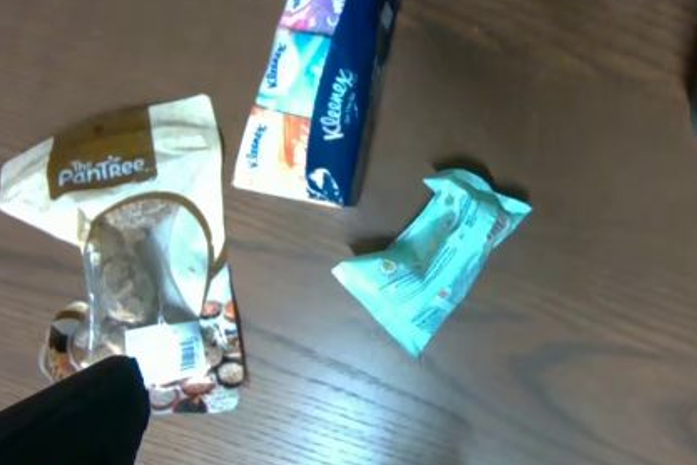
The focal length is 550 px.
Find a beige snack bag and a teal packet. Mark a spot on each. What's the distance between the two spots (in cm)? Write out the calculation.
Beige snack bag: pixel (137, 263), depth ≈ 37.2 cm
Teal packet: pixel (432, 258), depth ≈ 35.1 cm
Gap across the image ≈ 20.1 cm
Depth gap = 37.2 − 35.1 = 2.1 cm
Distance = √(gap across the image² + depth gap²) = √(20.1² + 2.1²) = 20.2 cm
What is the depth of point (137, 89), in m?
0.407
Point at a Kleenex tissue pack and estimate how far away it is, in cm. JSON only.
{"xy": [331, 62], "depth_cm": 33.9}
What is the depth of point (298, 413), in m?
0.389
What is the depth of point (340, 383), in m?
0.389
